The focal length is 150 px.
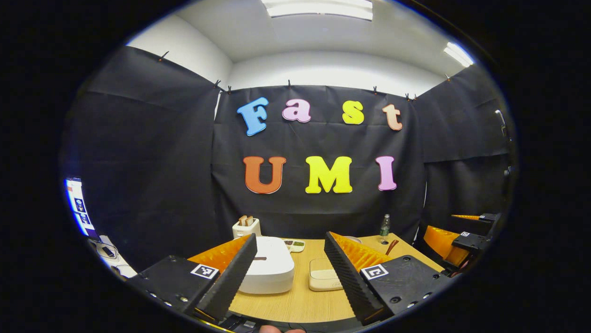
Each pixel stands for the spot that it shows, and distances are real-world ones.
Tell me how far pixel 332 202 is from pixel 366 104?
2.949 ft

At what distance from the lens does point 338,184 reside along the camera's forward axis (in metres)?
1.01

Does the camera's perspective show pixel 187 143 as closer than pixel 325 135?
Yes

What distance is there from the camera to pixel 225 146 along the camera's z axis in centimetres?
104.8

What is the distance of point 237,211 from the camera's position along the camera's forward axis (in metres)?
1.00

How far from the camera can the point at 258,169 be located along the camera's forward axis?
105.3 cm

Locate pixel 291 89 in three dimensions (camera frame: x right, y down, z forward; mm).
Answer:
(-28, -714, 1087)

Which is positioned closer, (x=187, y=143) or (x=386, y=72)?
(x=187, y=143)

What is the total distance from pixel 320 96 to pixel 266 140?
57.8 cm

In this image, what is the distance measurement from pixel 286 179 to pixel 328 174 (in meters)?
0.30

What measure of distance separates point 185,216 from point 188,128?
649mm

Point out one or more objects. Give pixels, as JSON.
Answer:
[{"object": "white rice cooker", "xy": [268, 271]}, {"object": "counter", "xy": [300, 299]}]

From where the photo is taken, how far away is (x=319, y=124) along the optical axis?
1057 mm

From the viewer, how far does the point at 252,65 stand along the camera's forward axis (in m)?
1.58

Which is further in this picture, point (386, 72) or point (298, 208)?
point (386, 72)

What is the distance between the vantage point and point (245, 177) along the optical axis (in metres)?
1.04

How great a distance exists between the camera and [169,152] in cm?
65.5

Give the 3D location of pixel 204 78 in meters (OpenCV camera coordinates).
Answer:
(-0.722, -0.799, 0.832)
